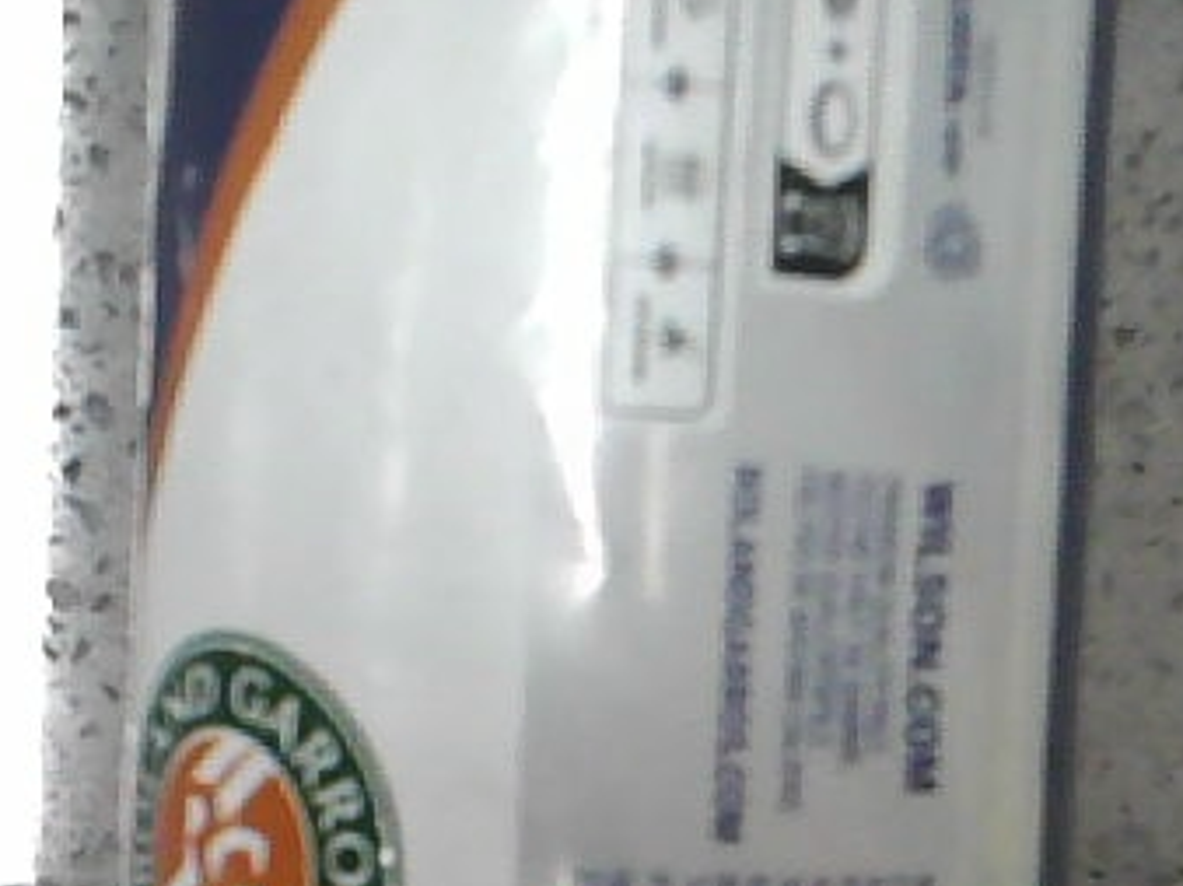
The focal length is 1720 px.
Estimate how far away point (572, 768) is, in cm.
10.1
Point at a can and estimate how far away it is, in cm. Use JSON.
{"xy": [586, 572], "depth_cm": 10.1}
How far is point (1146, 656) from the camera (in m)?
0.185
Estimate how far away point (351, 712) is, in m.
0.104
